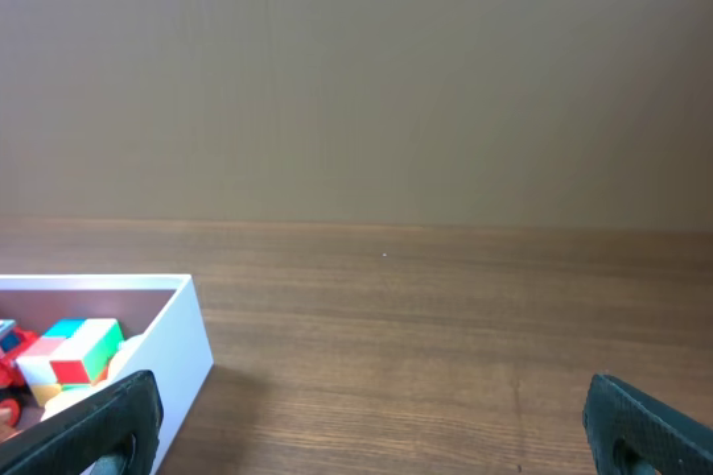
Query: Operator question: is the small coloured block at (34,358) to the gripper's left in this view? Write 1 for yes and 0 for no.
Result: 1
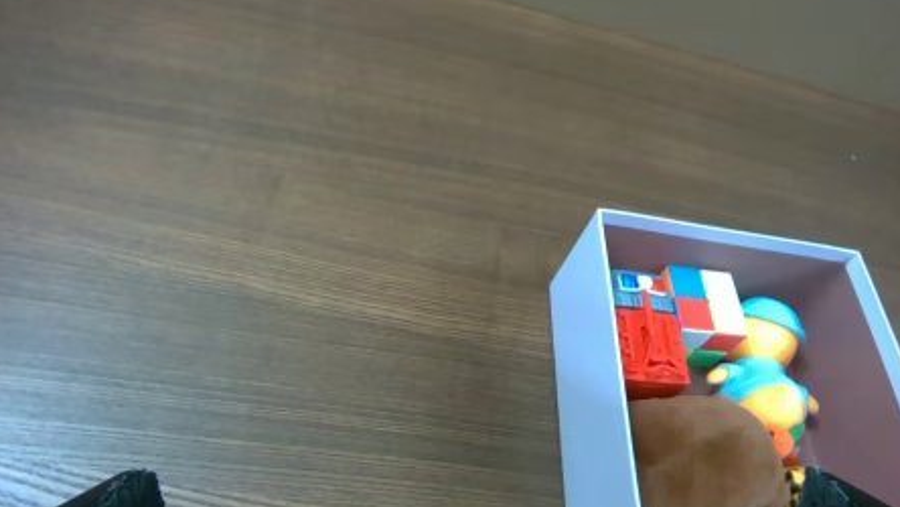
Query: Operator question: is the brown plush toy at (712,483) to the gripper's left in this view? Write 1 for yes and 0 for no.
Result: 0
